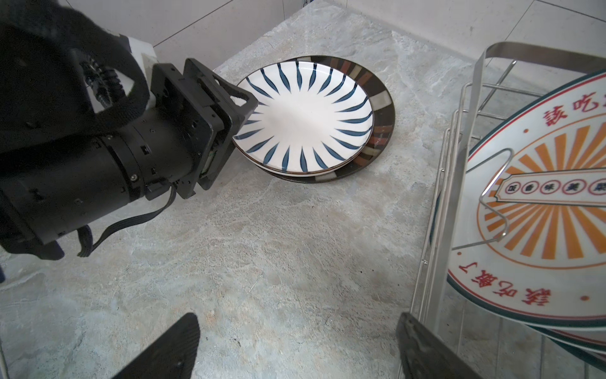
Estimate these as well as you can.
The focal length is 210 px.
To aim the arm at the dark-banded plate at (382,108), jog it 12.9 cm to the right and 6.5 cm up.
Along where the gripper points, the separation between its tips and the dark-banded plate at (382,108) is 25.6 cm.
